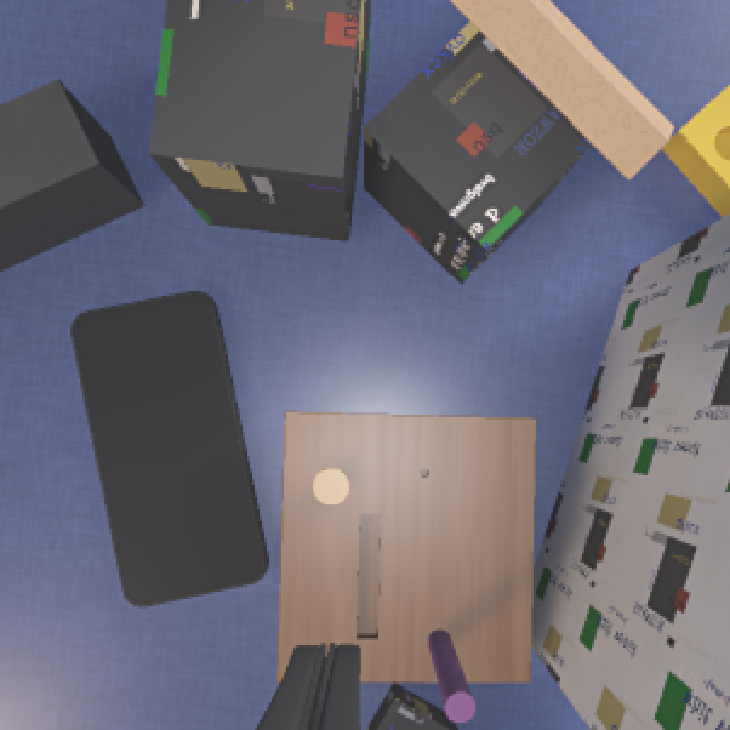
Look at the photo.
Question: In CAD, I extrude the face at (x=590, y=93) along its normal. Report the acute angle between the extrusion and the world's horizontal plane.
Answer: roughly 55°

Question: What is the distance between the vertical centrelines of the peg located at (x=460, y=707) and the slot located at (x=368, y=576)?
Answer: roughly 1.7 inches

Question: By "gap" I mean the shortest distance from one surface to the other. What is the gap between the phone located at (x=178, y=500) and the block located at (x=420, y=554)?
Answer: roughly 0.6 inches

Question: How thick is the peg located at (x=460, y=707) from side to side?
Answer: roughly 0.4 inches

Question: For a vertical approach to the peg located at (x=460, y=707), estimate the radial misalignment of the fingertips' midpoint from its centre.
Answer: roughly 2.3 inches

